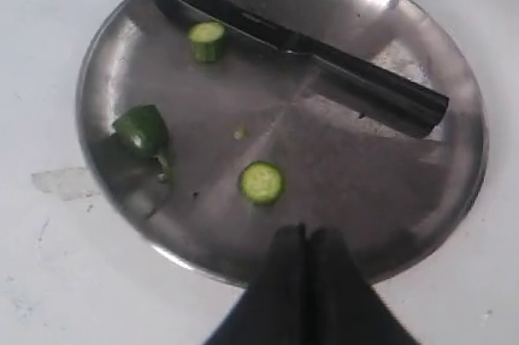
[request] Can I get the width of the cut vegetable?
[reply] 1.0 in.
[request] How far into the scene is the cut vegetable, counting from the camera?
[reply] 13.6 in.
